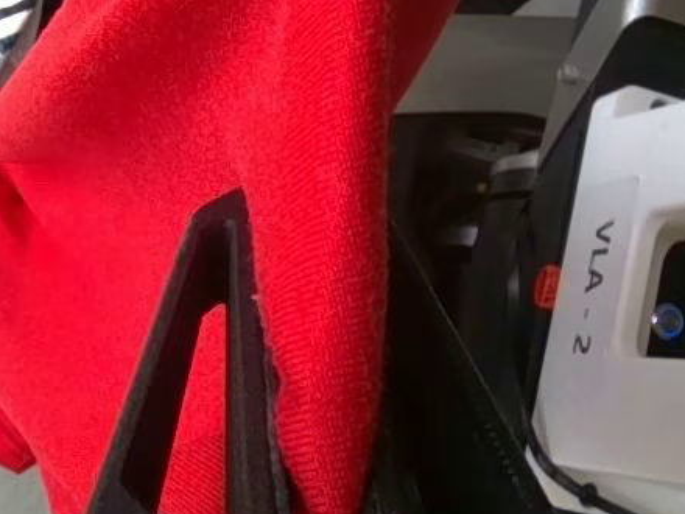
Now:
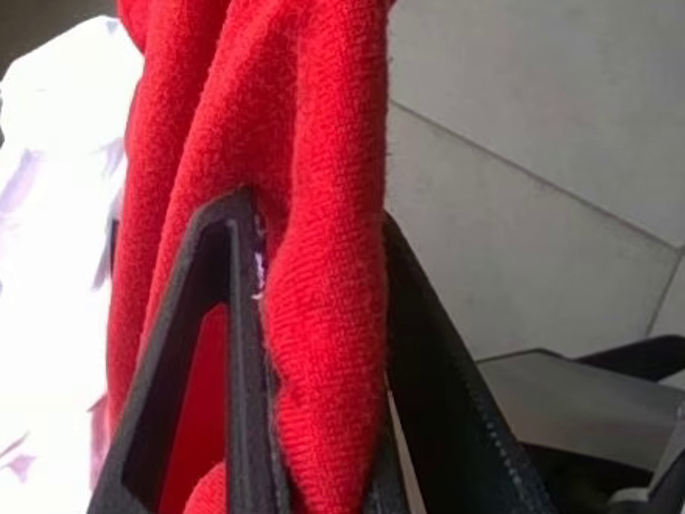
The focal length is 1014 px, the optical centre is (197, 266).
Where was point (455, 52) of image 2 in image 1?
out of view
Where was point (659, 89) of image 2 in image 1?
out of view
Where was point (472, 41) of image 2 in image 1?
out of view
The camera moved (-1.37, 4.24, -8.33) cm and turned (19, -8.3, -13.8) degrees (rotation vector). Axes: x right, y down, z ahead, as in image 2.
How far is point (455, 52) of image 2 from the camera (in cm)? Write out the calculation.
Same point in image 1: out of view, so can't triangulate
Depth by eye ≈ 121.9 cm
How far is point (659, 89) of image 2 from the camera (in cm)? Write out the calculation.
Same point in image 1: out of view, so can't triangulate
Depth by eye ≈ 120.3 cm
